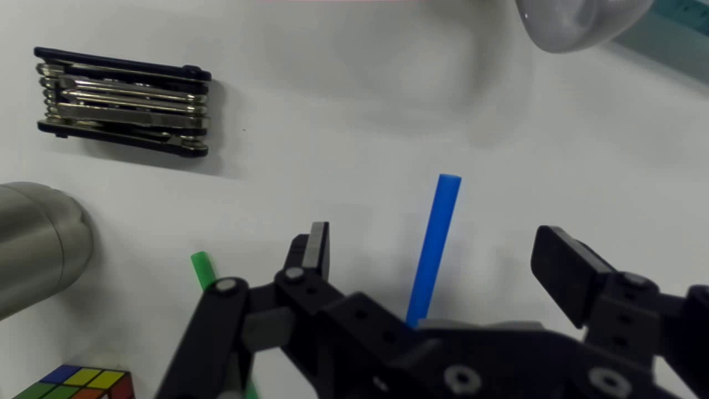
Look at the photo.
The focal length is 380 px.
I'm trying to tell which is farther from the camera, the black-and-silver folding multi-tool @ (x=124, y=102) or the thin green straw @ (x=204, y=270).
Answer: The thin green straw
Camera distance of the brushed-steel cylindrical bottle @ (x=38, y=243)? Report lengths in millimetres. No need to be exact.
Answer: ~198 mm
Which of the spot at (x=299, y=126) or the spot at (x=28, y=353) is the shorter distance from the camera?
Answer: The spot at (x=299, y=126)
